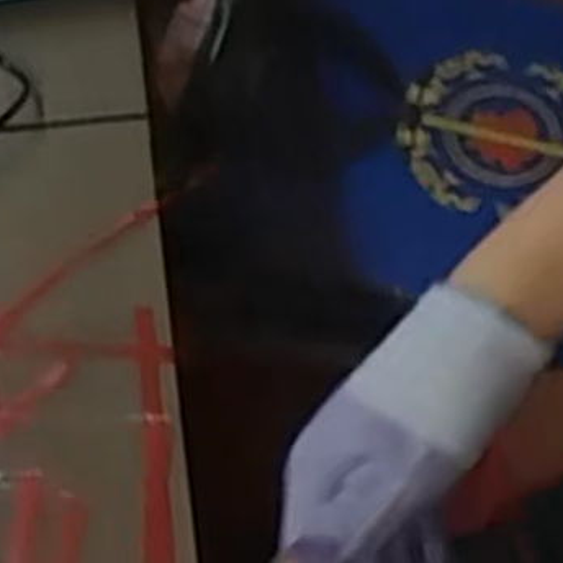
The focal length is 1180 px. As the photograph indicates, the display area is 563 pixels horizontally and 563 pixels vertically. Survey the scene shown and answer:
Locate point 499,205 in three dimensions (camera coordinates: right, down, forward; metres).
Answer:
(0.153, -0.054, 0.849)

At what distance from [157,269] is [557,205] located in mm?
243

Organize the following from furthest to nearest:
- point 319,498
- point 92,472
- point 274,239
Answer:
point 274,239, point 92,472, point 319,498

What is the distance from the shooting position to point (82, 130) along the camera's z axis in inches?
25.87

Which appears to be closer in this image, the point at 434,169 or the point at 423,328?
the point at 423,328

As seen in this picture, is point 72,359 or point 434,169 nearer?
point 72,359

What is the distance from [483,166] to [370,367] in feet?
1.462

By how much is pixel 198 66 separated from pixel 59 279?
33.6cm

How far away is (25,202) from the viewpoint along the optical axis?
25.59 inches

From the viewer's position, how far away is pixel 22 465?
0.557 meters

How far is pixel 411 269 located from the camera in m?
0.853

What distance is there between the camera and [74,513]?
21.60 inches

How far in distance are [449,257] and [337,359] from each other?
0.352 ft

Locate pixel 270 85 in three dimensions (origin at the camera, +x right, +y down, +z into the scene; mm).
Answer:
(-8, -148, 893)

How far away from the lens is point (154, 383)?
0.584 m

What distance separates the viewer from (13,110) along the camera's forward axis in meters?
0.649

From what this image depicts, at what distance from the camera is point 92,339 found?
1.950ft

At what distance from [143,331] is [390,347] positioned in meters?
0.187

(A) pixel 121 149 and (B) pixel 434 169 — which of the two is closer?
(A) pixel 121 149

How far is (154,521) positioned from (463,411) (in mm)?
189

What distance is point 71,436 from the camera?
0.566m

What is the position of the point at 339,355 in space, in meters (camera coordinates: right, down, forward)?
(0.041, 0.053, 0.863)

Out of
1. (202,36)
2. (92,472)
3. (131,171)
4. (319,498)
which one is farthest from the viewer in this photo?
(202,36)
